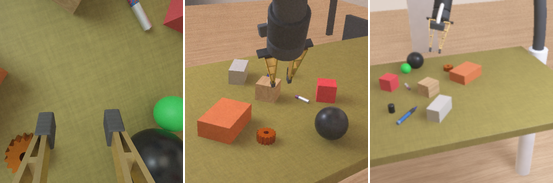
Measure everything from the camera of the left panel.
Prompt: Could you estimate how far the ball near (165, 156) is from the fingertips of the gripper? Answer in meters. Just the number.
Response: 0.110

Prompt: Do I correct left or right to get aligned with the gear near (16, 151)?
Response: left

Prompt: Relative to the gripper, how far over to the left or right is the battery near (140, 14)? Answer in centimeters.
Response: right: 7.6

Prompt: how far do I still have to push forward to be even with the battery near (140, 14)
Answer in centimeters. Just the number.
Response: 14.3

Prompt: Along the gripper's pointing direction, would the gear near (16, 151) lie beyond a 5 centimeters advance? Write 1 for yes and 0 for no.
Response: 0

